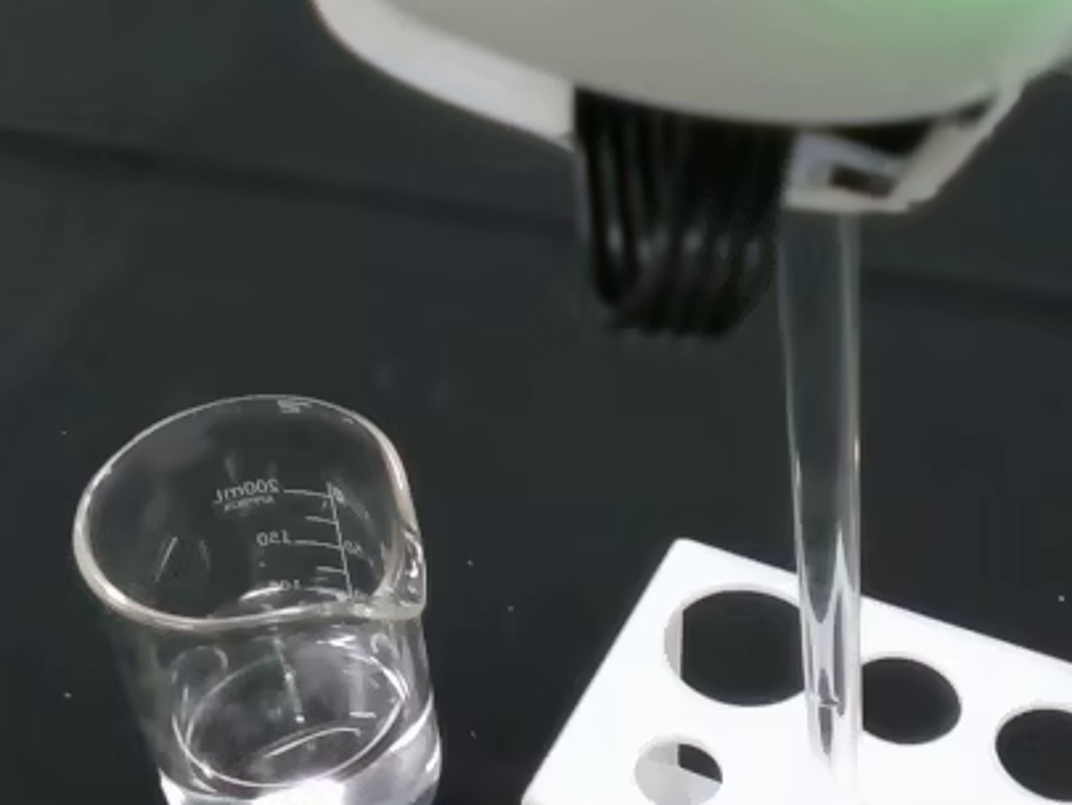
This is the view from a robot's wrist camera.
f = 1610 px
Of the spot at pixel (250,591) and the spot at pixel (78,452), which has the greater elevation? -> spot at pixel (250,591)
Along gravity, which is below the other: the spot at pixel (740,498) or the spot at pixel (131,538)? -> spot at pixel (740,498)
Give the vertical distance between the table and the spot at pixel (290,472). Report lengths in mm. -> 78
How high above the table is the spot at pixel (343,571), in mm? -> 46
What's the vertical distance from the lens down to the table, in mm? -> 332
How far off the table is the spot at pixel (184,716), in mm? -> 65
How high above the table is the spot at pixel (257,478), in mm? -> 77
